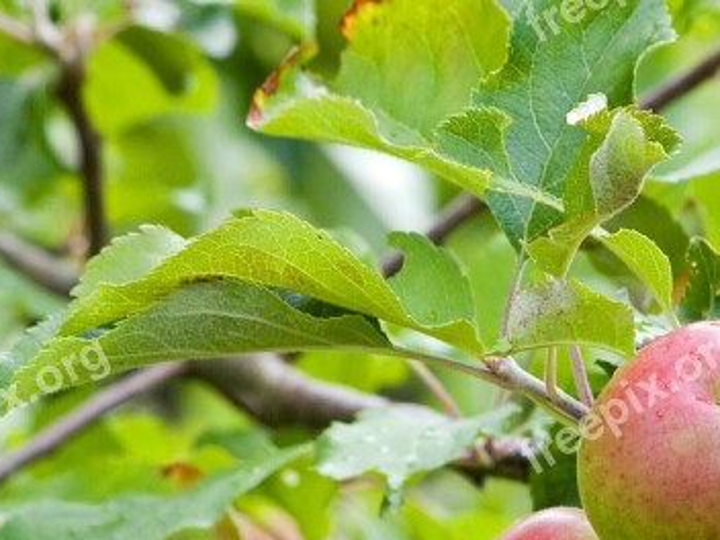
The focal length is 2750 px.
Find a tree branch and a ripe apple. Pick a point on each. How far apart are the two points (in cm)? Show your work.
Tree branch: at (336, 403), depth ~ 71.0 cm
Ripe apple: at (714, 459), depth ~ 53.2 cm
Offset in the image plane ~ 9.7 cm
Depth offset = 71.0 - 53.2 = 17.8 cm
Straight-line distance = sqrt(offset in the image plane**2 + depth offset**2) = sqrt(9.7**2 + 17.8**2) = 20.3 cm
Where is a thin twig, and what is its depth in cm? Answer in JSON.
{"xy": [649, 103], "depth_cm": 79.0}
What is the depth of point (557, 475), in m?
0.622
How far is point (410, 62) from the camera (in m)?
0.616
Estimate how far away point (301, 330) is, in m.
0.561
